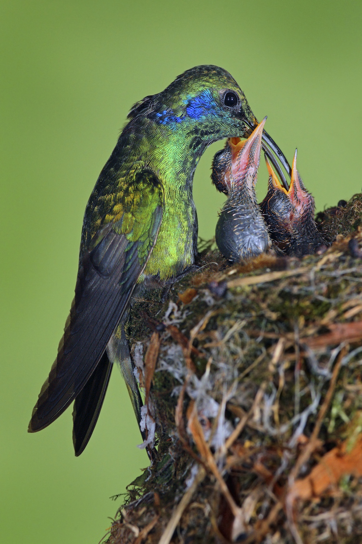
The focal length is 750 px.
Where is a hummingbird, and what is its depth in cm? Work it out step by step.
Location: (139, 237)
Opposite edges: (39, 430), (210, 65)
Apparent size = √((210 - 39)² + (430 - 65)²) = 403 px
True size ≈ 9.6 cm
Depth = focal length × true size / apparent size = 750 × 9.6 / 403 = 17.9 cm
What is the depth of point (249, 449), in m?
0.13
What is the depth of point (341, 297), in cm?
13.3
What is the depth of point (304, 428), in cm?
12.8
